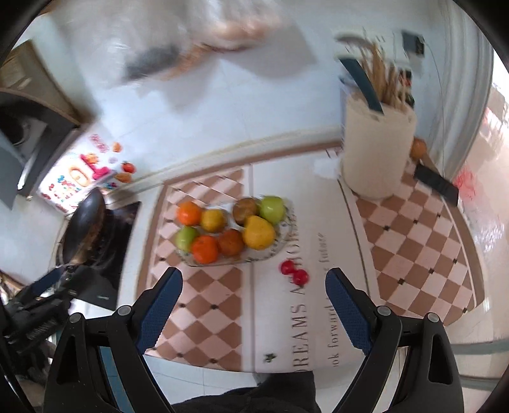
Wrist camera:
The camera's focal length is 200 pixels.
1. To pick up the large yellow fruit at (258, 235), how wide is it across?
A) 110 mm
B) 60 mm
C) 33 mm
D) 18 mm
B
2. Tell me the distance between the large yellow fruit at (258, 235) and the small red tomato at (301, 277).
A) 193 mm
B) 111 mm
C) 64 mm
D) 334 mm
B
